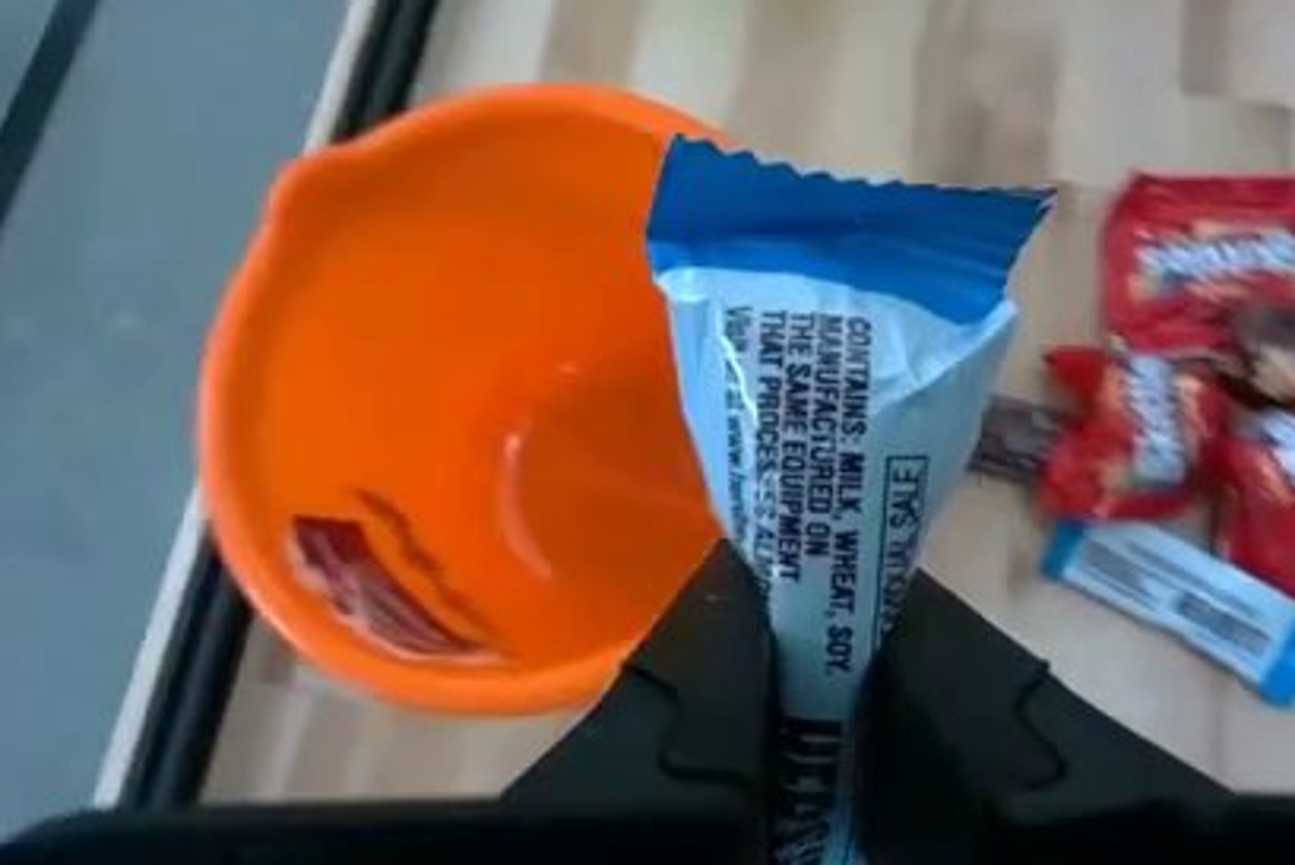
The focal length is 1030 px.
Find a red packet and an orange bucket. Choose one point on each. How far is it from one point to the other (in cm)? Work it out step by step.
Red packet: at (1214, 239), depth ≈ 37.6 cm
Orange bucket: at (467, 527), depth ≈ 35.9 cm
Difference in the image plane ≈ 29.0 cm
Depth difference = 37.6 - 35.9 = 1.7 cm
Distance = √(difference in the image plane² + depth difference²) = √(29.0² + 1.7²) = 29.0 cm
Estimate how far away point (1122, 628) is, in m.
0.35
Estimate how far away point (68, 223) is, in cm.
147.4
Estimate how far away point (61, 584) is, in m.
1.32
